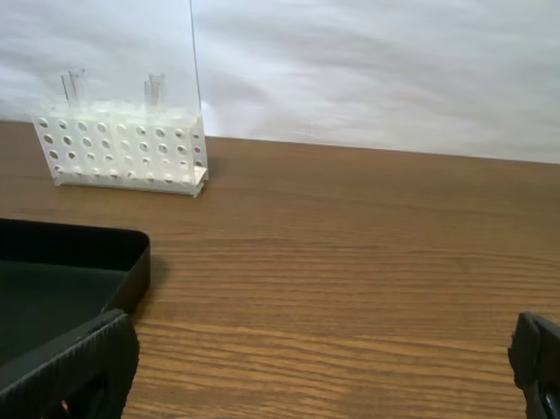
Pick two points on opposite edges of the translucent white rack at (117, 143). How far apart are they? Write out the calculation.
True size: about 18.7 cm
Edges: (35, 124), (204, 137)
Apparent size = sqrt((204 - 35)^2 + (137 - 124)^2) = 169 px
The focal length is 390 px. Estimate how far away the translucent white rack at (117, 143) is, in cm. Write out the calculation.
Distance from the camera = focal length * true size / apparent size = 390 * 18.7 / 169 = 43.2 cm
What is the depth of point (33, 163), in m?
0.516
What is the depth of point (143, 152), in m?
0.443
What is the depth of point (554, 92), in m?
0.574
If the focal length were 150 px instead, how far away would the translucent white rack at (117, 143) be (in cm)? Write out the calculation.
Distance from the camera = focal length * true size / apparent size = 150 * 18.7 / 169 = 16.6 cm
